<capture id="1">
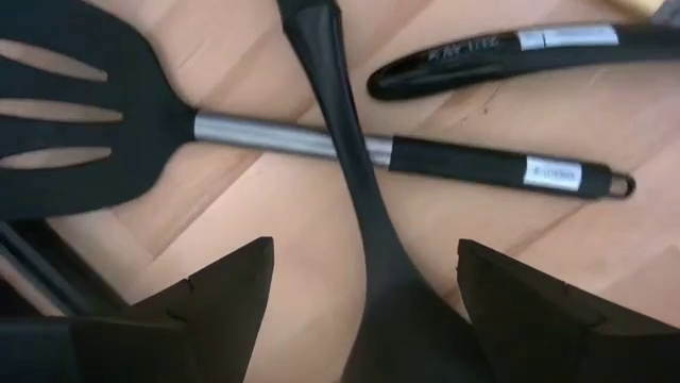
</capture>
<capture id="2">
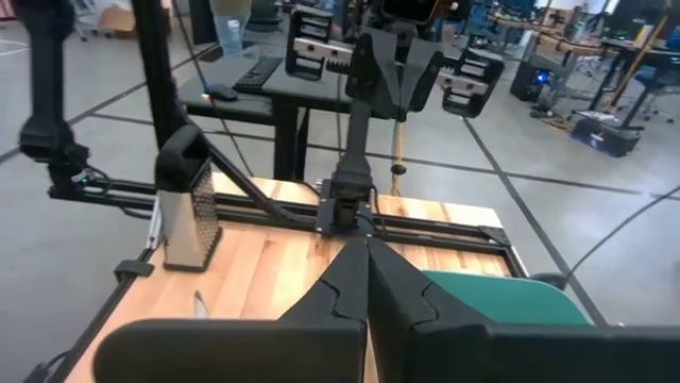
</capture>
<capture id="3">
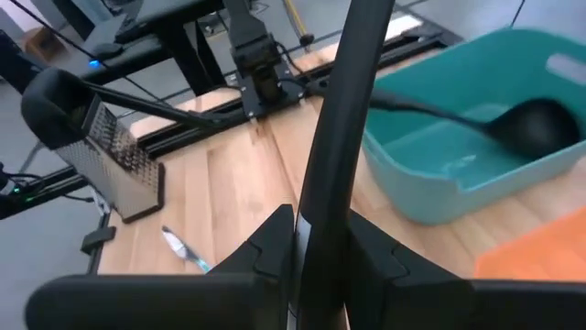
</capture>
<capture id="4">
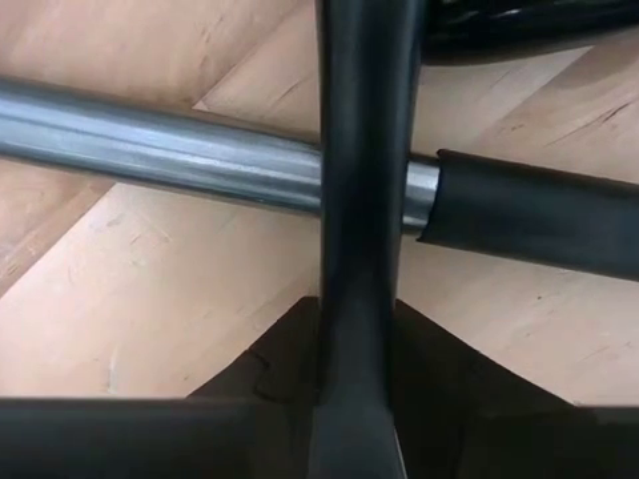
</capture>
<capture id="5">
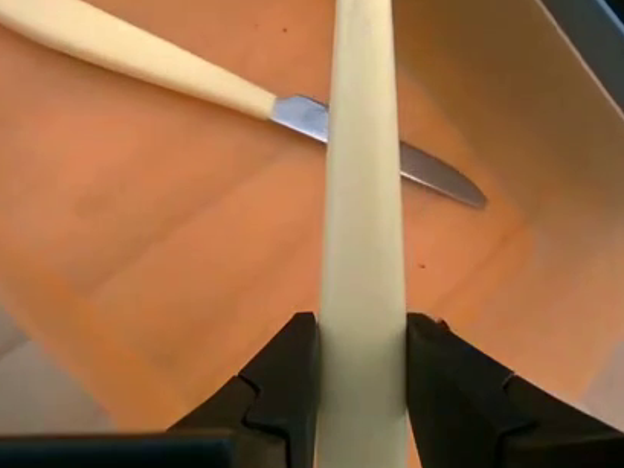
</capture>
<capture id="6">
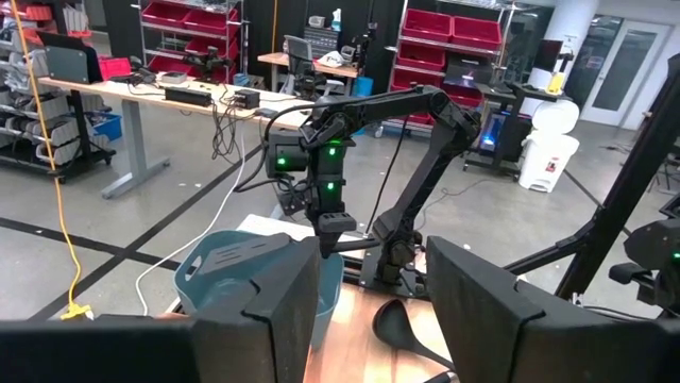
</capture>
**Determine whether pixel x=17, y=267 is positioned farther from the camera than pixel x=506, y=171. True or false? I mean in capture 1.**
True.

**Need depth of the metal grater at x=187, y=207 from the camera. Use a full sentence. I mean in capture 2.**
The range from the camera to the metal grater at x=187, y=207 is 556 mm.

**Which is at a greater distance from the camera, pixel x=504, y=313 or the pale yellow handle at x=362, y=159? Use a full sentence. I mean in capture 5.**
Of the pair pixel x=504, y=313 and the pale yellow handle at x=362, y=159, the one farther out is pixel x=504, y=313.

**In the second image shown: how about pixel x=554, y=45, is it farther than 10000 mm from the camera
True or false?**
False.

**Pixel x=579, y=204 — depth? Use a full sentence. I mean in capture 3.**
The camera sees pixel x=579, y=204 at a depth of 336 mm.

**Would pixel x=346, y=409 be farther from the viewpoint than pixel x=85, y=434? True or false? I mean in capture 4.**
True.

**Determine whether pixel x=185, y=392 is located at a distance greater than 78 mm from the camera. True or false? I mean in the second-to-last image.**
True.

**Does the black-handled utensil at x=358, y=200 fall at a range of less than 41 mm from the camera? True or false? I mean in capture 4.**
False.

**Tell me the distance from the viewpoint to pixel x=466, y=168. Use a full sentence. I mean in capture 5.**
The distance from the camera to pixel x=466, y=168 is 229 mm.

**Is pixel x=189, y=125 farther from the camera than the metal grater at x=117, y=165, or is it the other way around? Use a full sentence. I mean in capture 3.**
Checking pixel x=189, y=125 against the metal grater at x=117, y=165, the farther from the camera turns out to be pixel x=189, y=125.

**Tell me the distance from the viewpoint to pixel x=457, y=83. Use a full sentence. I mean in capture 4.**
Pixel x=457, y=83 has a depth from the camera of 92 mm.

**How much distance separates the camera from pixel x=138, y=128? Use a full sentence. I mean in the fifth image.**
Pixel x=138, y=128 sits 187 mm from the camera.

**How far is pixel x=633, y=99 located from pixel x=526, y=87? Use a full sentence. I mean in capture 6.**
Pixel x=633, y=99 and pixel x=526, y=87 are 2814 mm apart.

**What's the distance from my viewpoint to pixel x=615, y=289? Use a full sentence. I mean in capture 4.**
The z-distance from the camera to pixel x=615, y=289 is 103 mm.

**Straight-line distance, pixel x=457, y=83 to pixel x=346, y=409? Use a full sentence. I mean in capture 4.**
The distance of pixel x=457, y=83 from pixel x=346, y=409 is about 73 mm.

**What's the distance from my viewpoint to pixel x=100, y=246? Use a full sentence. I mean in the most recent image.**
Pixel x=100, y=246 lies at roughly 2038 mm from the camera.

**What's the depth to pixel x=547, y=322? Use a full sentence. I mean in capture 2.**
Pixel x=547, y=322 lies at roughly 537 mm from the camera.

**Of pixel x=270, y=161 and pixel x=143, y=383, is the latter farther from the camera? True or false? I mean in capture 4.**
True.

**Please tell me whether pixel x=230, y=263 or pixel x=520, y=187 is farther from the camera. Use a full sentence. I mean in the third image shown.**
Depth comparison of pixel x=230, y=263 and pixel x=520, y=187: the farther is pixel x=520, y=187.

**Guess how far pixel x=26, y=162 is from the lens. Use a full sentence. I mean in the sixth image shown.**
Measured from the camera, pixel x=26, y=162 is 2508 mm away.

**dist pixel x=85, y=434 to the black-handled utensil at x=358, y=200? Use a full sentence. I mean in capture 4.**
The 3D distance between pixel x=85, y=434 and the black-handled utensil at x=358, y=200 comes to 54 mm.

